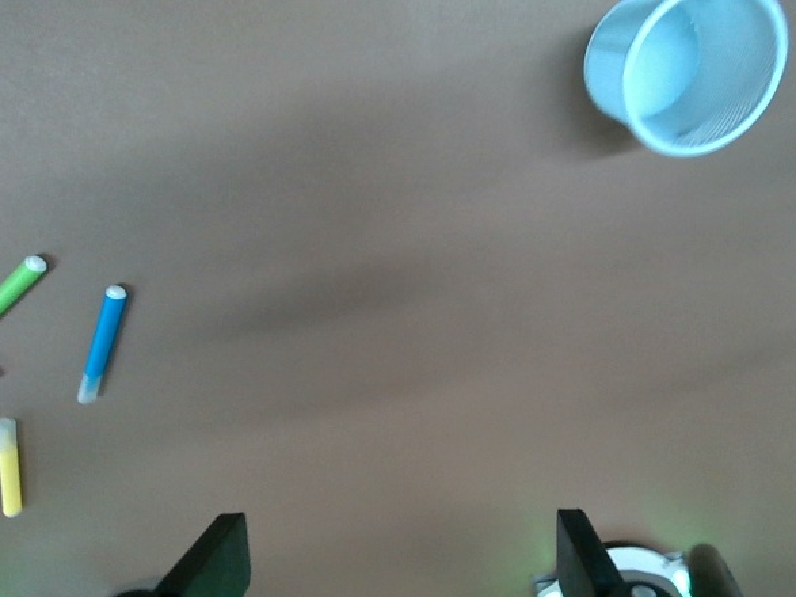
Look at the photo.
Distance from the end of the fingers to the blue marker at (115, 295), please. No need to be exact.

approx 39 centimetres

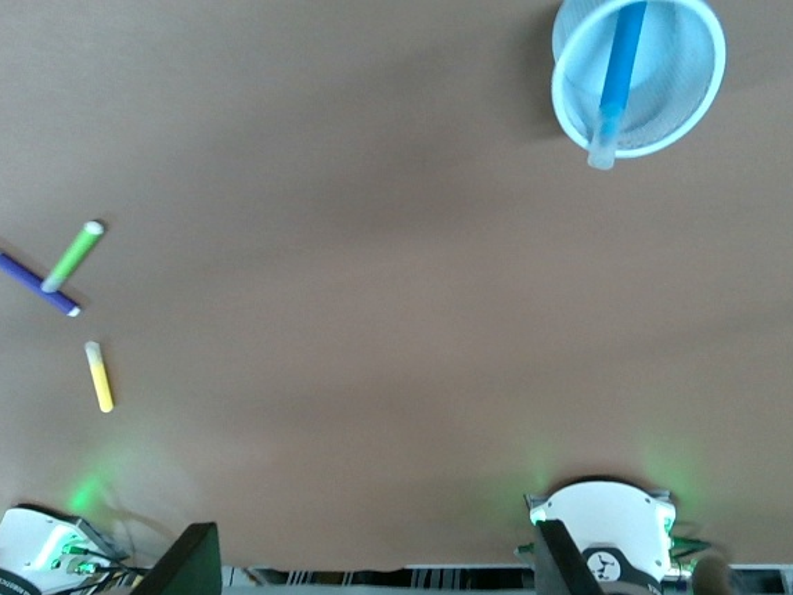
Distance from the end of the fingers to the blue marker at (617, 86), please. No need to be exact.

approx 29 centimetres

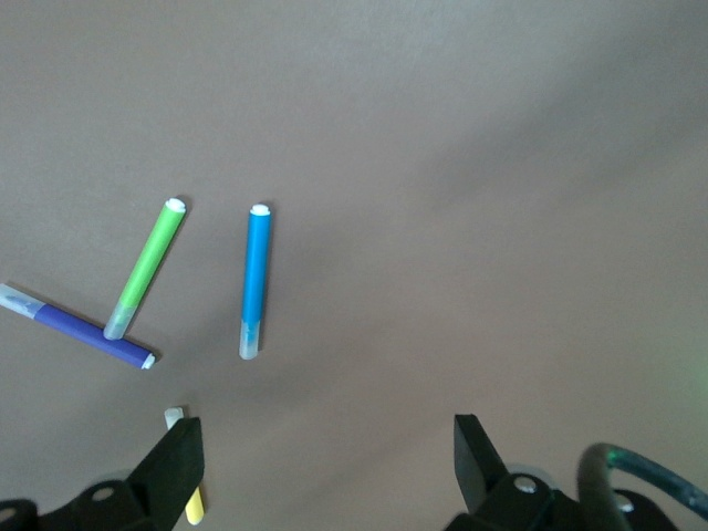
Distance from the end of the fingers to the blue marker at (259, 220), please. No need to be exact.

approx 20 centimetres

